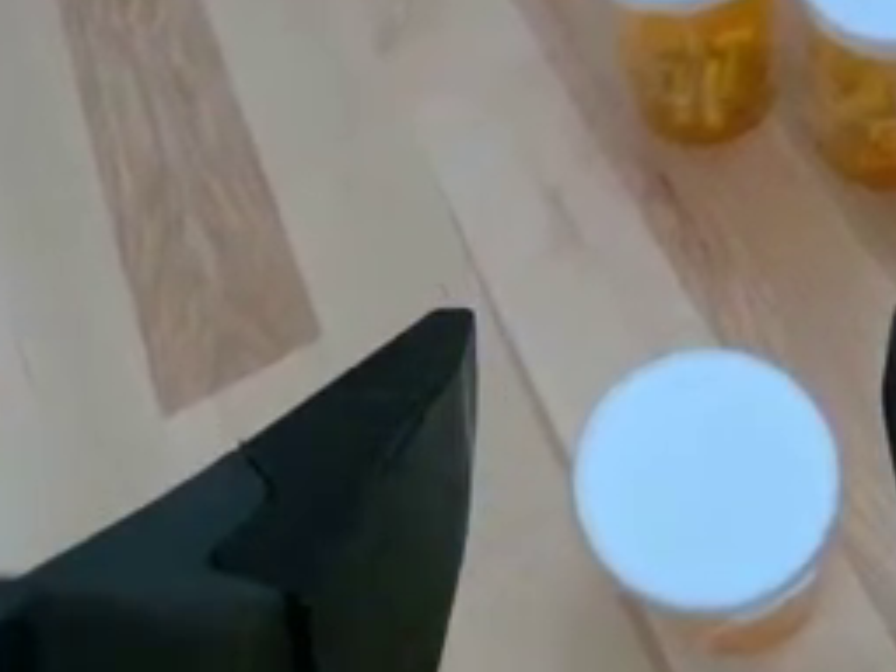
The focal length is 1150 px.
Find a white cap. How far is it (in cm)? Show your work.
Location: (708, 477)
Endpoints: (575, 483), (838, 483)
Size in the image = 838 - 575 = 263 px
Actual size ≈ 4.4 cm
Depth = focal length · actual size / size in the image = 1150 · 4.4 / 263 = 19.2 cm
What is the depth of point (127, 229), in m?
0.33
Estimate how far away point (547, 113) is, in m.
0.32
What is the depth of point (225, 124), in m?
0.34
